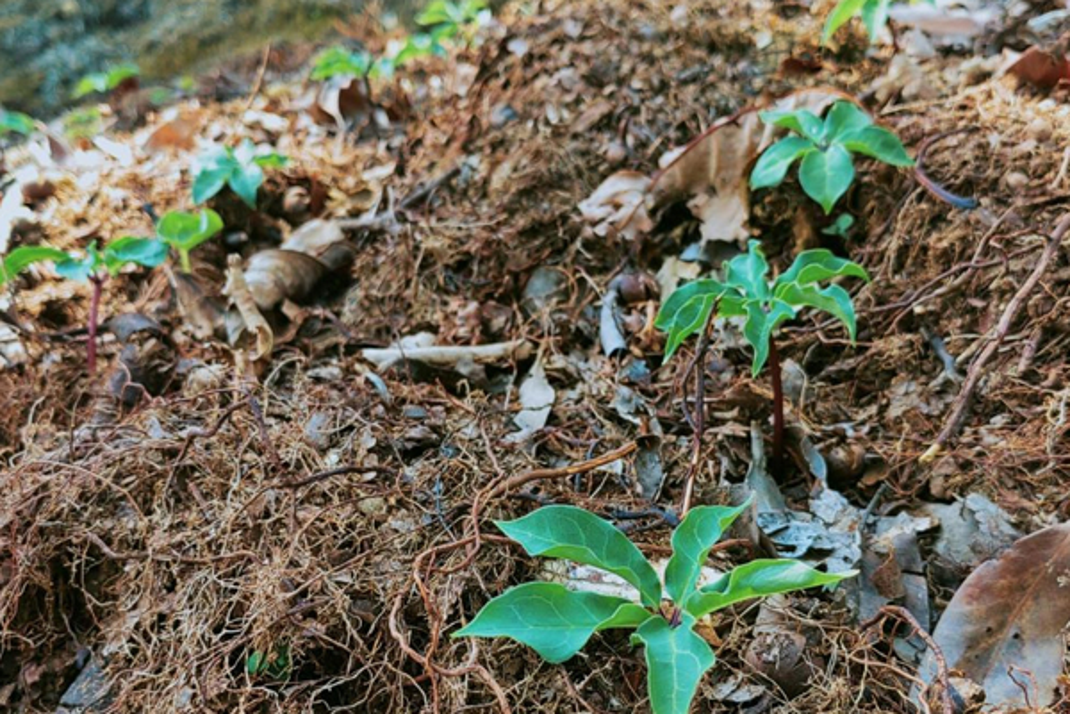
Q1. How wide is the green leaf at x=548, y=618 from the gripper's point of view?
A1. 18 mm

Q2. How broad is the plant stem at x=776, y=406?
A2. 3 mm

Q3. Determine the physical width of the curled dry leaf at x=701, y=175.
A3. 41 mm

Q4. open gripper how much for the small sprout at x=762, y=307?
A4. 61 mm

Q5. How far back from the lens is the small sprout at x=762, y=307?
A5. 329 mm

